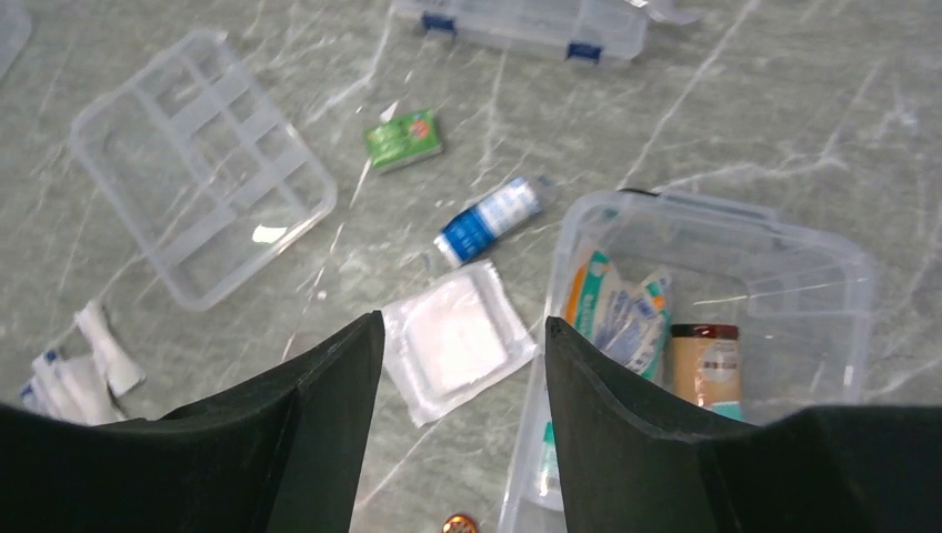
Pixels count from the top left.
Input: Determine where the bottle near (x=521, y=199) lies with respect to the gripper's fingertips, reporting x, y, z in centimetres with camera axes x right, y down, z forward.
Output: (3.7, -6.8, 21.4)
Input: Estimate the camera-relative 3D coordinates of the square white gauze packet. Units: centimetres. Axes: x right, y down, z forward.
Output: (-1.6, 6.1, 36.9)
